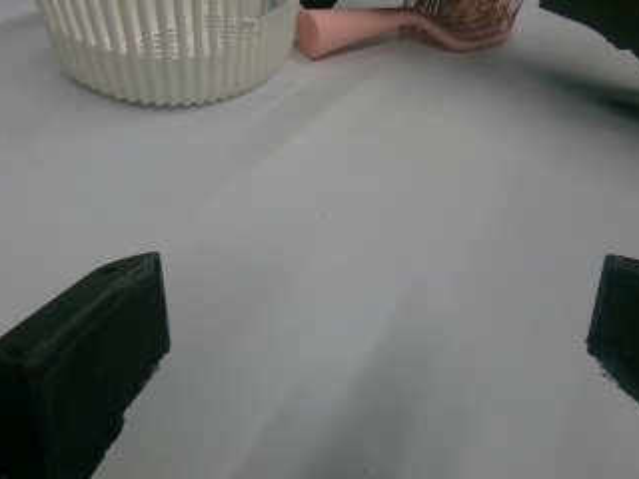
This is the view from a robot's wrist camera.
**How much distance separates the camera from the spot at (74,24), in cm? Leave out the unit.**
21.3

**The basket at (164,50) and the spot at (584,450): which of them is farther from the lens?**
basket at (164,50)

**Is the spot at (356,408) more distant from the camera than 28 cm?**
Nope.

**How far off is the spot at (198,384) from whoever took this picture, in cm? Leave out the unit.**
15.1

